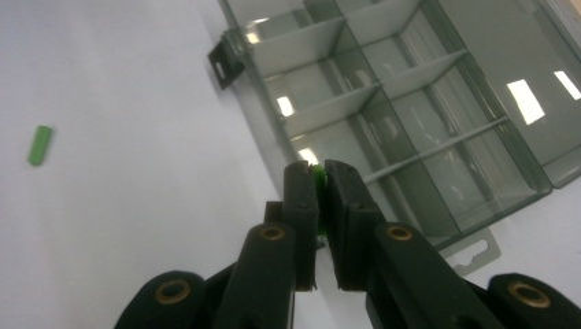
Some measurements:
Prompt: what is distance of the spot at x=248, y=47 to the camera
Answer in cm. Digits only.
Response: 17.0

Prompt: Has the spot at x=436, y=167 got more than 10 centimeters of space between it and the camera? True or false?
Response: True

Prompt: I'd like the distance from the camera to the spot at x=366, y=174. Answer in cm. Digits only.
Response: 20.1

